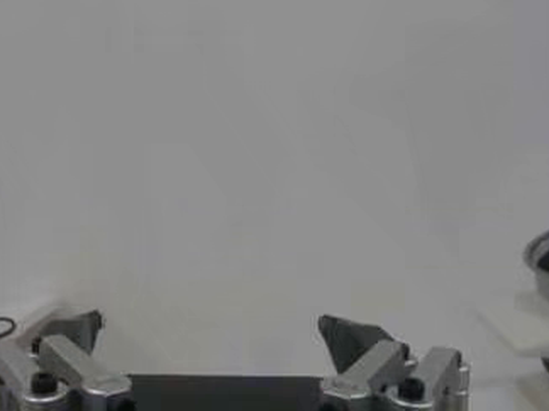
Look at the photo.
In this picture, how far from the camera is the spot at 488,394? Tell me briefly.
0.686 meters.
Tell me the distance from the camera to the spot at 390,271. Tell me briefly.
0.704 meters or so.
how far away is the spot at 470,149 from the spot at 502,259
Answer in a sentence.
My estimate is 0.133 meters.
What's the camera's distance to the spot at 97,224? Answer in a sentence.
The depth is 0.726 meters.
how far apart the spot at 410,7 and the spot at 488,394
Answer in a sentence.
I get 0.459 meters.
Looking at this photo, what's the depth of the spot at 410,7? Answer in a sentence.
It's about 0.682 meters away.
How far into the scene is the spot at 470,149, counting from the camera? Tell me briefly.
Looks like 0.688 meters.
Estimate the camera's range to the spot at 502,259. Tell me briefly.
0.694 meters or so.
